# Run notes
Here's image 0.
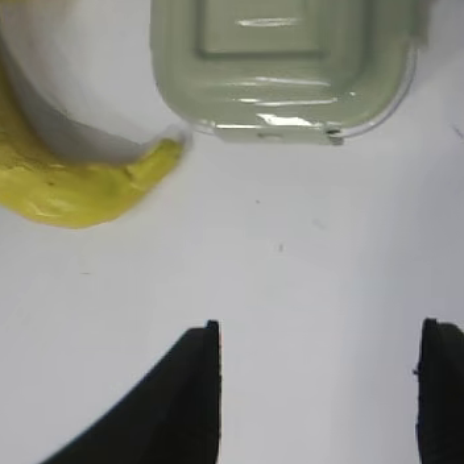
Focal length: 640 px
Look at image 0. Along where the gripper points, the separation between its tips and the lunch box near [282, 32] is 0.13 m.
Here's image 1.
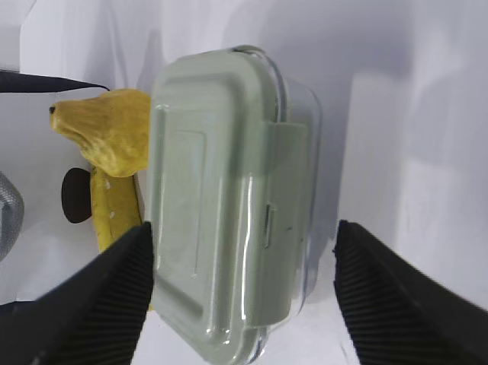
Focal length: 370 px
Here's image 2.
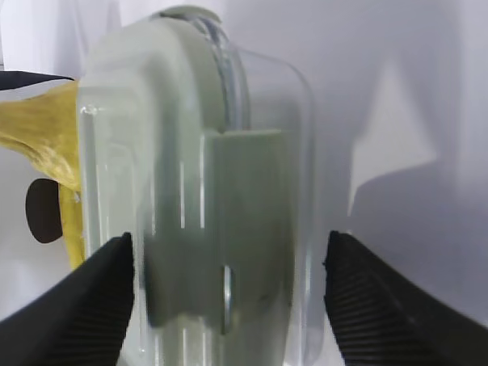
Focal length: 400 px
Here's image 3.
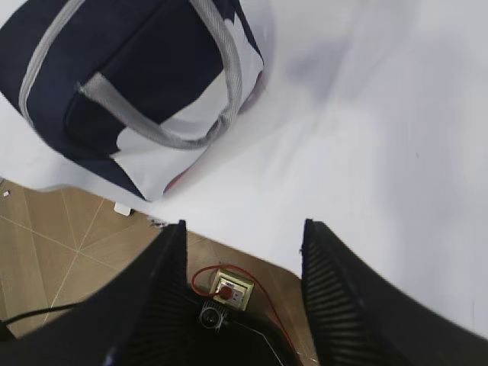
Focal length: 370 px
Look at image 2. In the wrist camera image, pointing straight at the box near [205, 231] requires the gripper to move up.
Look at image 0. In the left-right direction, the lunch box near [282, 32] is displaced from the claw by 0.01 m to the left.
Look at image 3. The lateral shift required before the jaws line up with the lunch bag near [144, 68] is 0.07 m to the left.
